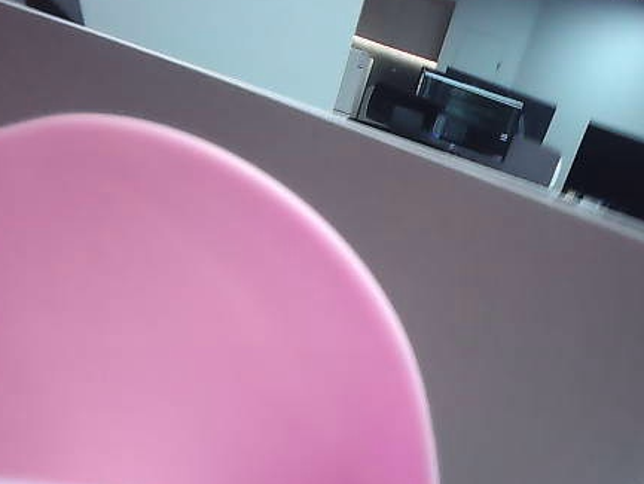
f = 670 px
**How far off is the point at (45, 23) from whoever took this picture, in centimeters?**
48.7 centimeters.

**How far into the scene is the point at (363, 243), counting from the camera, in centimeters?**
It's 44.2 centimeters away.

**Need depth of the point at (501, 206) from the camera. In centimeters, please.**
About 40.7 centimeters.

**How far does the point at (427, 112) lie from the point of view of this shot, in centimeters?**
Estimated at 268.8 centimeters.

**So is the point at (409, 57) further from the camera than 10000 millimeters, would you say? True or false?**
False.

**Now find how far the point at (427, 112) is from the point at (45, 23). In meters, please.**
Estimated: 2.311 meters.

